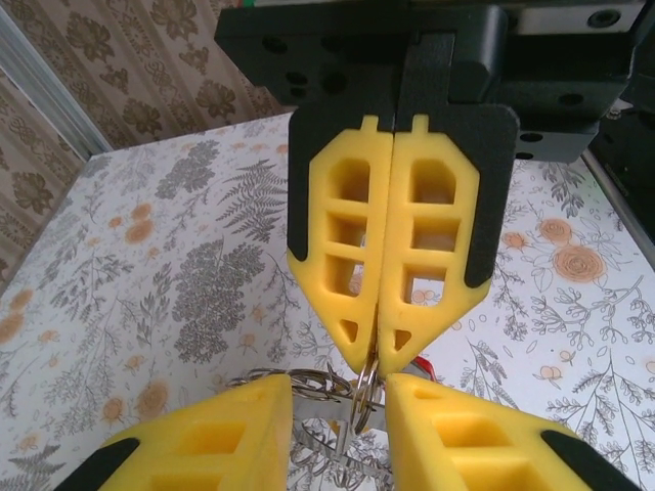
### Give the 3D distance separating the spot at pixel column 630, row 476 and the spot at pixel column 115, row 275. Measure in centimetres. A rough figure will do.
51 cm

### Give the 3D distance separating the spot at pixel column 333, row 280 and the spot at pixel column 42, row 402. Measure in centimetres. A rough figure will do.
42 cm

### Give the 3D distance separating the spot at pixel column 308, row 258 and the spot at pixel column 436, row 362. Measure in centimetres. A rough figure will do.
25 cm

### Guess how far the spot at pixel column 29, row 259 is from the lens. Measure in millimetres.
537 mm

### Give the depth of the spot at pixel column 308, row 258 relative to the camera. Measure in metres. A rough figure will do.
0.11 m

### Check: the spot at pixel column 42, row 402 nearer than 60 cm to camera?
Yes

